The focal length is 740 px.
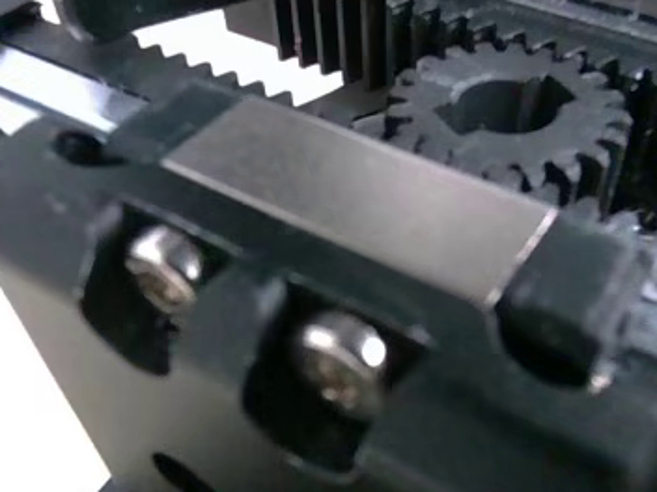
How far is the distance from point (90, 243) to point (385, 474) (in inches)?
1.23

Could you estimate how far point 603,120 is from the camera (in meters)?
0.066

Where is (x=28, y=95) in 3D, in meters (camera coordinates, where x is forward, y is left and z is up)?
(0.071, 0.027, 0.014)

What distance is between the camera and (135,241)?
0.211 feet

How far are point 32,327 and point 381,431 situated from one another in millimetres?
34

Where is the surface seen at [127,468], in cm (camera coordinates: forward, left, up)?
(7.1, 1.9, -2.1)

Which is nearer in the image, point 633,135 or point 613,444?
point 613,444

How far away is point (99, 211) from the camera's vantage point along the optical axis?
64mm

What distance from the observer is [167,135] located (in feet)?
0.216

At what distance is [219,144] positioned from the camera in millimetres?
65

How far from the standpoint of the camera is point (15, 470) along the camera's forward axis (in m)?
0.099

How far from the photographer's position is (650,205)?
7.2cm

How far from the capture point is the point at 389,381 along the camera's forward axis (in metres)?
0.059

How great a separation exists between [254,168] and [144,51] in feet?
0.050

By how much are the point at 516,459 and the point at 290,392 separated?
2.0cm

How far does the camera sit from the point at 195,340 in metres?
0.062

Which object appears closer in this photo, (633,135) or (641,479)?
(641,479)

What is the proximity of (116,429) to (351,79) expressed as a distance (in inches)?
1.65

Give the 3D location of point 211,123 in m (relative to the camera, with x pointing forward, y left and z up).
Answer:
(0.065, 0.010, 0.010)

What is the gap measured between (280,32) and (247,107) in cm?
1.5
